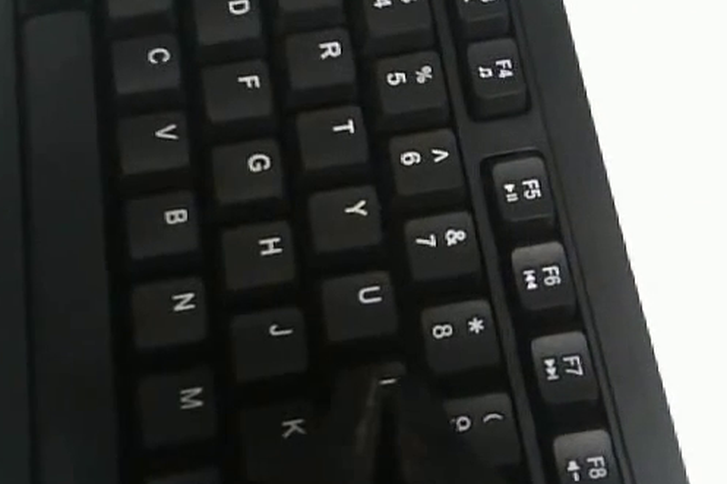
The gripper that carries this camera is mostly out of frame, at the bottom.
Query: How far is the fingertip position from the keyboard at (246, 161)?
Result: 73 mm.
